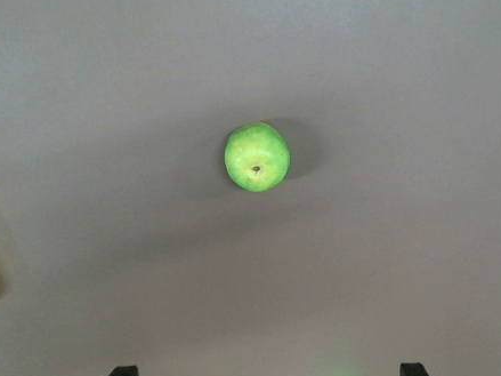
left/right shift for the apple (millimetres) = left 33
fingertips to the apple along approach axis (millimetres) = 345
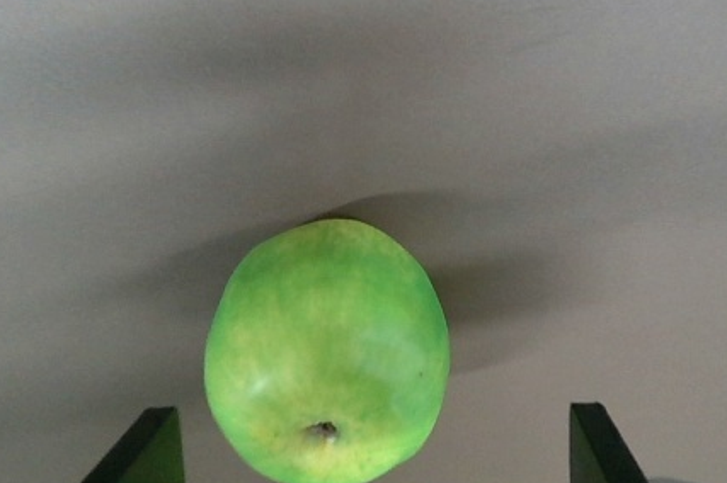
left/right shift for the apple (millimetres) = left 15
fingertips to the apple along approach axis (millimetres) = 22
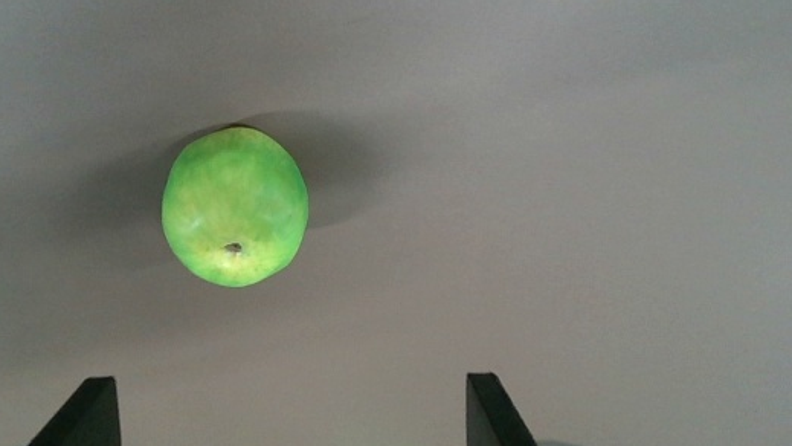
left/right shift for the apple (millimetres) = left 36
fingertips to the apple along approach axis (millimetres) = 131
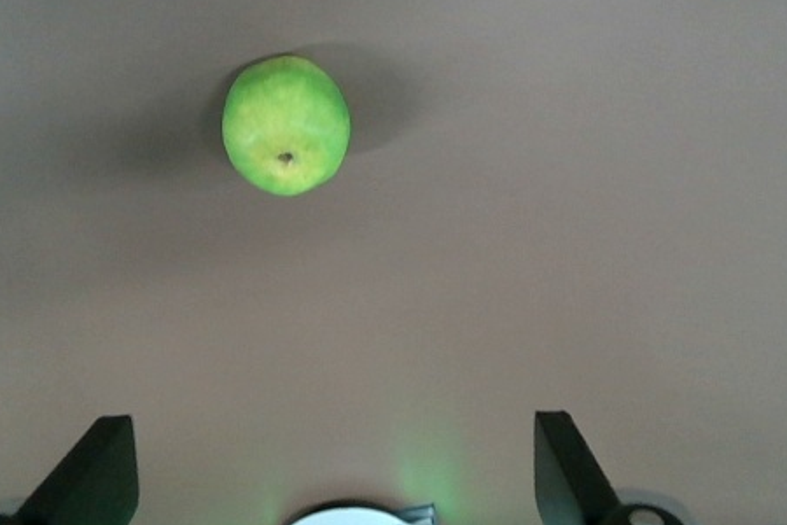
left/right shift for the apple (millimetres) = left 41
fingertips to the apple along approach axis (millimetres) = 231
